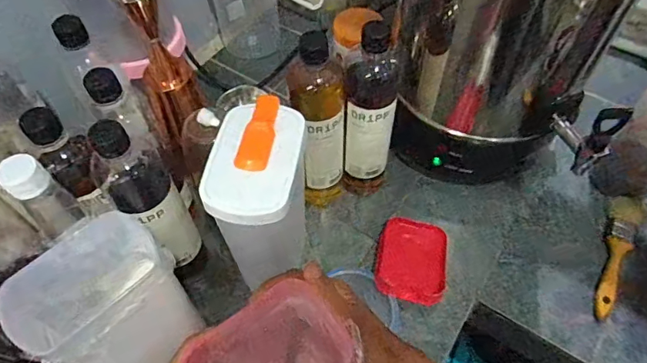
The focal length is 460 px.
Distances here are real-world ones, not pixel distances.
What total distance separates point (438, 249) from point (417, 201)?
88mm

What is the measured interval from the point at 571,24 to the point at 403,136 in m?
0.294

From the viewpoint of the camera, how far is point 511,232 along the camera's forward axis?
0.667 m

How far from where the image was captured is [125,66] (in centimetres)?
58.5

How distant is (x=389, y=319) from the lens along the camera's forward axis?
22.87 inches

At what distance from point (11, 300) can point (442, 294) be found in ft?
1.546

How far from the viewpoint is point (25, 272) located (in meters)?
0.376

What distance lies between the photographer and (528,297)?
60.7cm

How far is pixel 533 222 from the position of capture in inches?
26.45

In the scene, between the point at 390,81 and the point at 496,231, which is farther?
the point at 496,231

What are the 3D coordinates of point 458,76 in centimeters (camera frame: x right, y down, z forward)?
(17.3, -13.5, 59.0)

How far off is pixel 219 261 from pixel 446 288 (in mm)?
305

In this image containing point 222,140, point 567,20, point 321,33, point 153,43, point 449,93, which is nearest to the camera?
point 222,140

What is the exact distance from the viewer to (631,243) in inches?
24.91

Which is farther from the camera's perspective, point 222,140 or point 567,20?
point 567,20

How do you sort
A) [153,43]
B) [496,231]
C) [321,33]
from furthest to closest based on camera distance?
[321,33] > [496,231] > [153,43]

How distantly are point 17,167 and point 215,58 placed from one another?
0.573 metres

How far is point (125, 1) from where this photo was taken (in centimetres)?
49.1

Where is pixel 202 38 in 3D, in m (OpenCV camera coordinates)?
(-0.223, -0.264, 0.847)

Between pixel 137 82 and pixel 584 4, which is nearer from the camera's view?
pixel 584 4

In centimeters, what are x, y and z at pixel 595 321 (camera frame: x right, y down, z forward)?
(34.3, 17.7, 58.4)

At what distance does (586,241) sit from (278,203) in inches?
19.06

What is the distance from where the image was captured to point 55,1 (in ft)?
1.798
